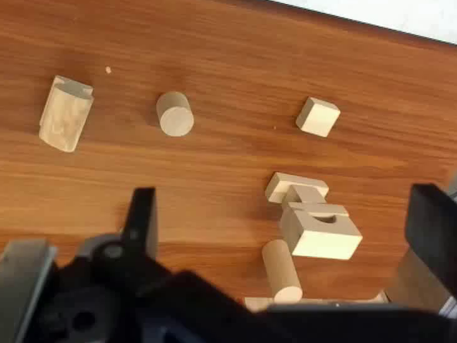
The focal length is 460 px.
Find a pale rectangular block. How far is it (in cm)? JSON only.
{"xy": [320, 113], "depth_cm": 42.9}
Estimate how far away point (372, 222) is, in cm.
54.8
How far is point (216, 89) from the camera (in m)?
0.411
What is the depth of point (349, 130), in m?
0.465
